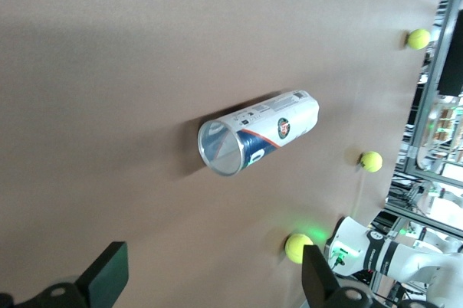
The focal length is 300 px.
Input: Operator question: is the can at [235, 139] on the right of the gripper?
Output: yes
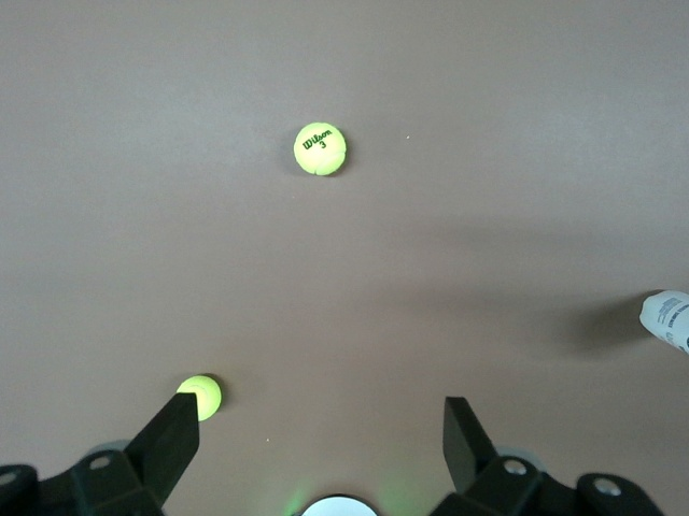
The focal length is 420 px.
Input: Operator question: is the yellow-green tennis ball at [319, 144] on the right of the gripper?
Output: no
